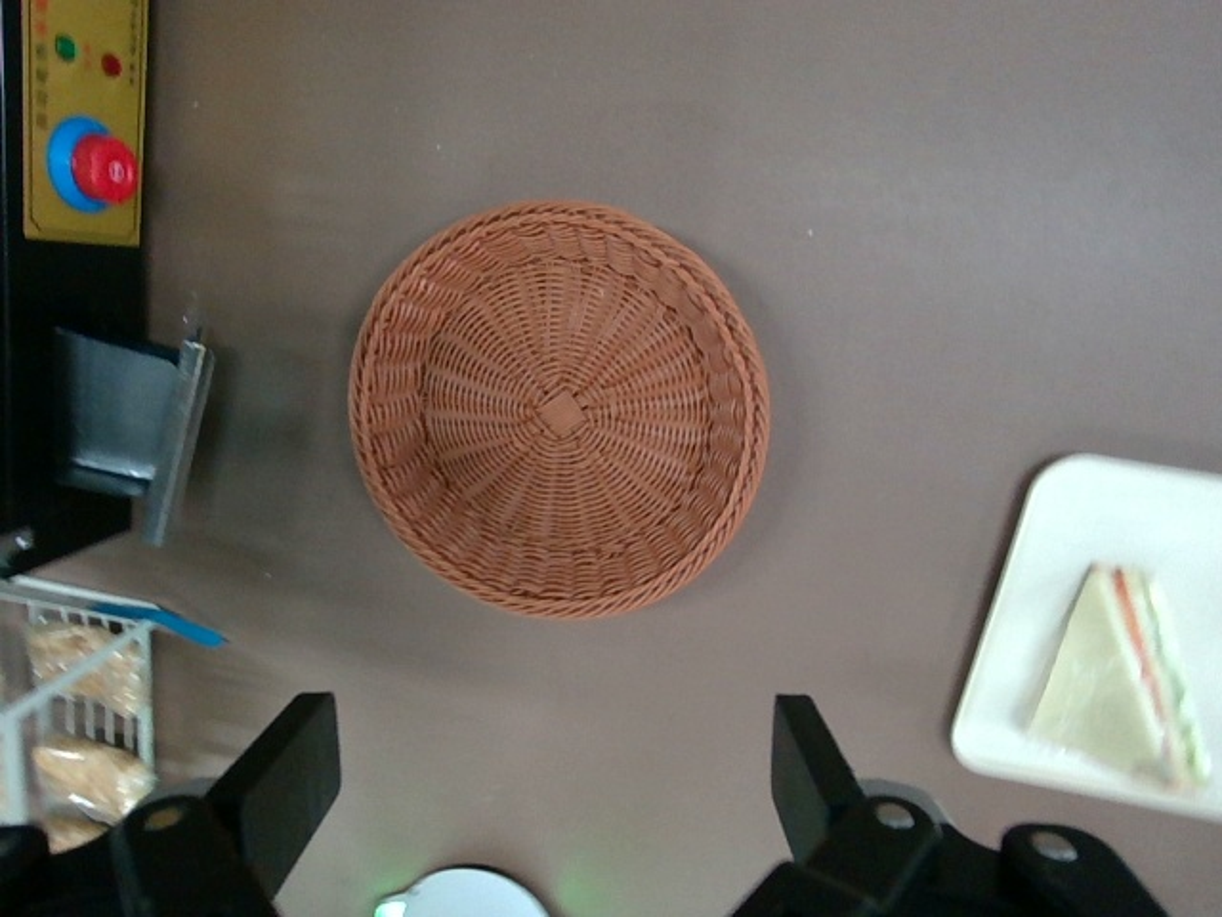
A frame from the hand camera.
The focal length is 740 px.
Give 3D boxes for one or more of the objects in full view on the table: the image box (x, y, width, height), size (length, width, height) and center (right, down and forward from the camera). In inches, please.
round brown wicker basket: [349, 203, 420, 416]; [11.2, 11.1, 2.3]; [-1.5, -1.2, 21.1] in

